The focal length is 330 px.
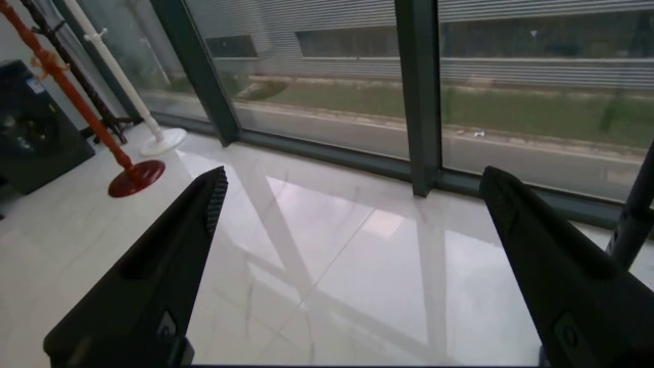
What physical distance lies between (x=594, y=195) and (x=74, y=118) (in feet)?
13.797

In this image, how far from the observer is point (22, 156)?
2.831 meters

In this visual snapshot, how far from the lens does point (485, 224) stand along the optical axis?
1418mm

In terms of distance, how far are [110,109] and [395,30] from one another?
3.466 meters

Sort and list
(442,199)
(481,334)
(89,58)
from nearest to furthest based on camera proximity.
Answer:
(481,334) → (442,199) → (89,58)

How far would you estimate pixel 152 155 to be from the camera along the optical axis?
9.289 feet

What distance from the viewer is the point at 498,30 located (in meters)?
1.173

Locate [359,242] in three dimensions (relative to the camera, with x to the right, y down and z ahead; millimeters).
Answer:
(157, 252, 1497)

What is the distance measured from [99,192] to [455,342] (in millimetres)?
2688

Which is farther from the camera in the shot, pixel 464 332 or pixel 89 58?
pixel 89 58

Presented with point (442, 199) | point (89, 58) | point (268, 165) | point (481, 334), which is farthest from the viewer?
point (89, 58)

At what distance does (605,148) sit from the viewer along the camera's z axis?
1203mm

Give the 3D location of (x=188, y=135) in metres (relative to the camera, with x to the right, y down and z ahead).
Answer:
(-1.200, -0.454, 2.941)

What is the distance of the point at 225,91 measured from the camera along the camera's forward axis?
8.146ft

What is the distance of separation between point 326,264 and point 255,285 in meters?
0.323

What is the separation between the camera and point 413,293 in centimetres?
124.7

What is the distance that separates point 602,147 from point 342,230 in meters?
1.062

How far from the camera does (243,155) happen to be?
2.382 meters

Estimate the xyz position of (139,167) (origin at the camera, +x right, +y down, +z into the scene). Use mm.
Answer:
(-1494, -159, 2684)

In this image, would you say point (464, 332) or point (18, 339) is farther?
point (18, 339)

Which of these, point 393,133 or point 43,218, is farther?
point 43,218

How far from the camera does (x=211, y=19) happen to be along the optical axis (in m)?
2.083

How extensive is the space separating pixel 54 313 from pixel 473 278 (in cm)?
200.8
